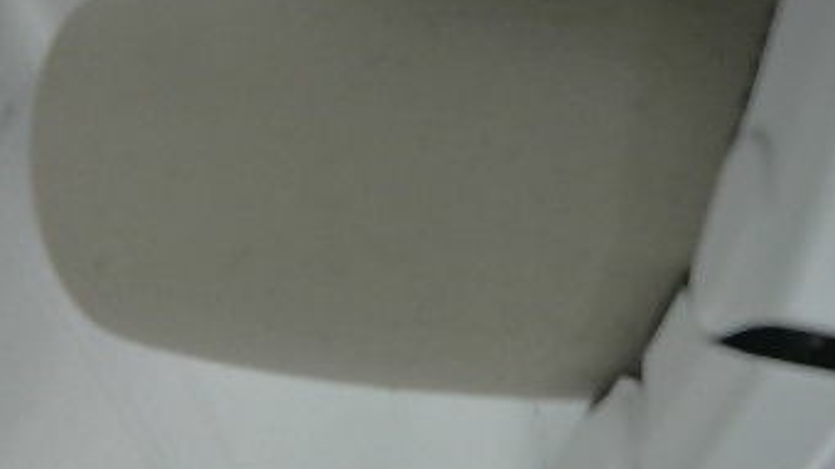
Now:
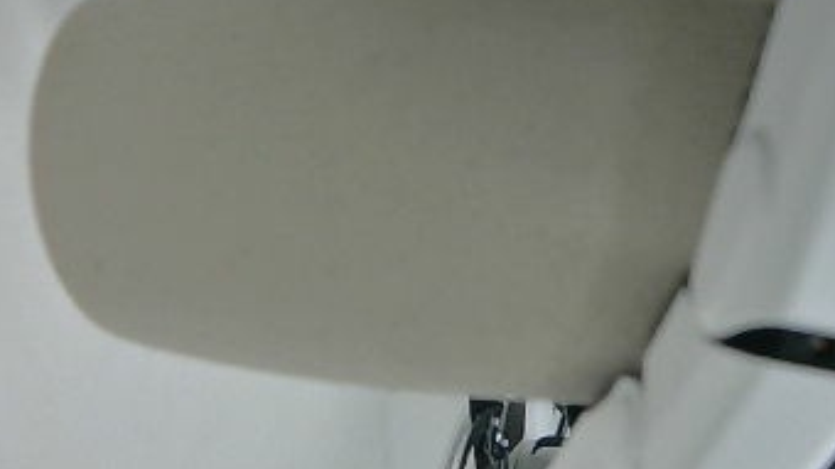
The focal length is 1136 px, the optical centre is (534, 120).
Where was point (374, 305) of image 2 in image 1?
moved
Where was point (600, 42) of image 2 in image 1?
moved
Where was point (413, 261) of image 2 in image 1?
moved
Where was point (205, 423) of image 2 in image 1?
out of view
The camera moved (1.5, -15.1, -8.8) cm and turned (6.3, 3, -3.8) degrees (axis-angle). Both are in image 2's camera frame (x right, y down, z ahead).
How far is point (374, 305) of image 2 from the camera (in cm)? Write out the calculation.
Match in image 1: it moved, so can't triangulate
Depth ≈ 12.1 cm
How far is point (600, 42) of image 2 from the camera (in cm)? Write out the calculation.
Match in image 1: it moved, so can't triangulate
Depth ≈ 11.2 cm
